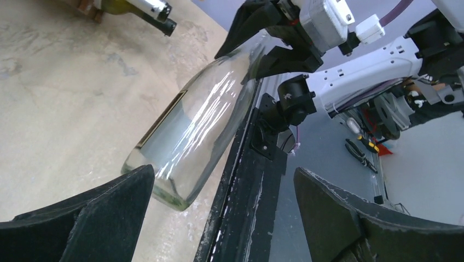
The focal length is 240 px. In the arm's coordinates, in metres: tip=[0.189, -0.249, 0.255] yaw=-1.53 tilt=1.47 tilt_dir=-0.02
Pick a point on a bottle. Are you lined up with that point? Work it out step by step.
Bottle: at (183, 144)
Going straight down, the gripper lands at: (127, 236)
Gap right in the image ≈ -0.002 m
Gap up in the image ≈ 0.059 m
Image right, in the arm's axes = (cos(yaw), sin(yaw)) = (cos(-1.53), sin(-1.53)) = (0.041, -0.999)
Image up, in the arm's axes = (-sin(yaw), cos(yaw)) = (0.999, 0.041)
Move = gap right · image right + gap up · image up = -0.002 · (0.041, -0.999) + 0.059 · (0.999, 0.041) = (0.059, 0.004) m
Goal = tip + move = (0.189, -0.249) + (0.059, 0.004) = (0.248, -0.245) m
Distance to move = √(0.059² + 0.004²) = 0.059 m
Lined up (within 0.02 m)? 0.059 ≥ 0.02, so no
